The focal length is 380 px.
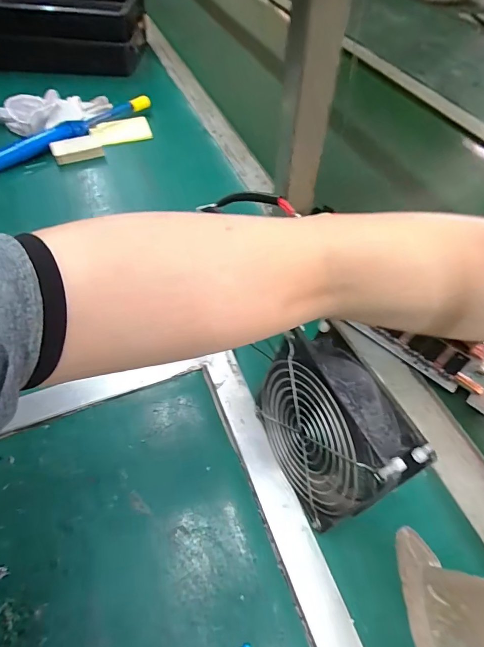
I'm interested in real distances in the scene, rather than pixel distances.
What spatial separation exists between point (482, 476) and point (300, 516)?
0.16m

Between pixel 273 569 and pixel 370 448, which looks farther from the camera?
pixel 273 569

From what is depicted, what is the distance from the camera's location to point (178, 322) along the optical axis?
18.6cm

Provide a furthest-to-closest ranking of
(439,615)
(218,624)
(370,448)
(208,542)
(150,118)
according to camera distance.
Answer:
(150,118) → (208,542) → (218,624) → (370,448) → (439,615)

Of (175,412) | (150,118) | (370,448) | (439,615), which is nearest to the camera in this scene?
(439,615)

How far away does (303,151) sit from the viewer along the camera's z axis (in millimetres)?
427

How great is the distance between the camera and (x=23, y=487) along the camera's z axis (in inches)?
12.63

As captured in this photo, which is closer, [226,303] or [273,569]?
[226,303]

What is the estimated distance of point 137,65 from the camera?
82.3 cm

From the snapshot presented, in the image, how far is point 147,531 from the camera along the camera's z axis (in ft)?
1.00

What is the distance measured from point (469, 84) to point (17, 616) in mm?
1154

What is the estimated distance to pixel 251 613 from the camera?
275mm

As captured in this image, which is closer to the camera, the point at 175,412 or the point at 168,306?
the point at 168,306

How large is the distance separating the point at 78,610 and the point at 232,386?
207 millimetres

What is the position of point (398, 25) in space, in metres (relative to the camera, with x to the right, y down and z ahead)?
(0.443, -0.847, 1.076)

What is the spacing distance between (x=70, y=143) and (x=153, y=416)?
0.52 m

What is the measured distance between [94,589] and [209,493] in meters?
0.11

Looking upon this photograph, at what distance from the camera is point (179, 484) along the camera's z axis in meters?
0.33

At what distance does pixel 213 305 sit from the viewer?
0.606ft

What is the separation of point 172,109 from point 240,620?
78.4 cm

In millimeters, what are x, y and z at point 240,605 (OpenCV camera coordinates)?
(-2, 207, 279)

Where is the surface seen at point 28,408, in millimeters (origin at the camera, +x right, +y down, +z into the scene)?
(-203, 80, 355)

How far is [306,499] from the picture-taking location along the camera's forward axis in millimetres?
293
